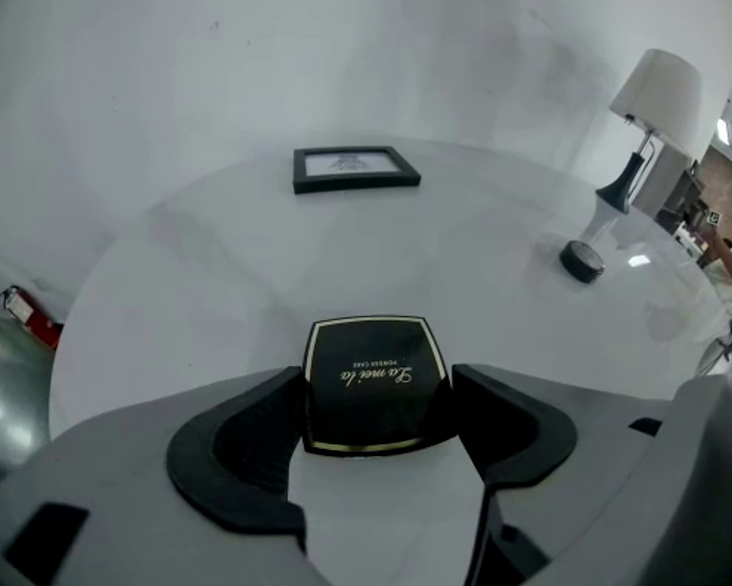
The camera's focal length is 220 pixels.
- Quick one: the spot at [273, 86] or the black square compact at [368, 353], which is farther out from the camera?
- Of the two, the black square compact at [368, 353] and the spot at [273, 86], the farther is the spot at [273, 86].
- Let me know how far beyond the spot at [201, 115] the spot at [561, 152] sits along the viewing direction.
- Along the depth axis, the spot at [561, 152] lies beyond the spot at [201, 115] by 13.9cm.
- Compared to the spot at [468, 315], how much farther from the lens is the spot at [213, 189]?
- The additional distance from the camera to the spot at [213, 189], beyond the spot at [468, 315], is 7.5cm.
- In the actual world, the black square compact at [368, 353] is how far from the spot at [213, 189]?
- As the crow flies, the black square compact at [368, 353] to the spot at [213, 189] is 27.2cm.
- Depth reading at the spot at [439, 449]?
- In this image, the depth of the spot at [439, 449] is roughly 10.5cm.
- Estimate depth: the spot at [303, 129].
- The distance between the lens and the spot at [303, 129] is 32.7cm.
- How far is it from the spot at [273, 86] over to the spot at [561, 152]?
- The Euclidean distance from the spot at [273, 86] to the spot at [561, 152] measures 70.3cm.
- How far are the spot at [468, 315] and the spot at [303, 129] from each other?
- The estimated distance from the spot at [303, 129] to the spot at [468, 315] is 39.9cm.
